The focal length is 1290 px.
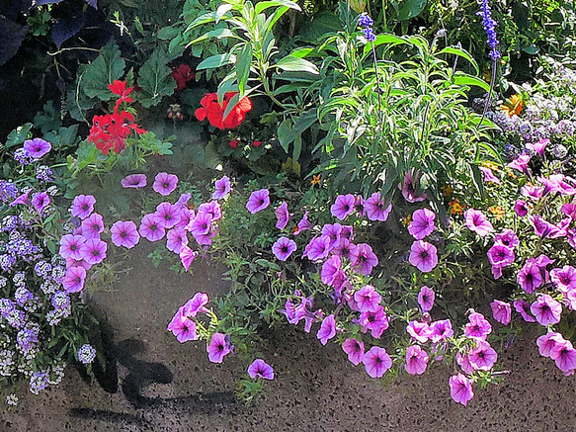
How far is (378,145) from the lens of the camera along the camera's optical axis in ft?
8.07

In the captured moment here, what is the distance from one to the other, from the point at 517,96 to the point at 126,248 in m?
0.94

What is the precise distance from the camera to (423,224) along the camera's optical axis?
246cm

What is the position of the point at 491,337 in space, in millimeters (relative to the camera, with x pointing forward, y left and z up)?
(2512, -395, -236)

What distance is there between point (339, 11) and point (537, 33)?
547 mm

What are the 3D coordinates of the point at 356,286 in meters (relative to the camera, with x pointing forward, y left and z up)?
(2.45, -0.13, -0.13)

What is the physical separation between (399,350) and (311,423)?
27cm

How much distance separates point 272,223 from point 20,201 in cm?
53

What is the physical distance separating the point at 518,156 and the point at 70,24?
3.46 feet

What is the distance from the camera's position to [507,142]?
9.14 feet

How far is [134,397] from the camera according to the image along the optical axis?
2.77 meters

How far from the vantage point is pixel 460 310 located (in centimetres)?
251

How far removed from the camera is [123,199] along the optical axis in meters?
2.74

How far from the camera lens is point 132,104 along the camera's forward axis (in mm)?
2978

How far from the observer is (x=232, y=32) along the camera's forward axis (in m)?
2.73

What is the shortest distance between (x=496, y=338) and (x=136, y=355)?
742 millimetres

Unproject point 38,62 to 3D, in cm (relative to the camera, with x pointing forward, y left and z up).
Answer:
(312, 59, 36)

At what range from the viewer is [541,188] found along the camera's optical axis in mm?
2633
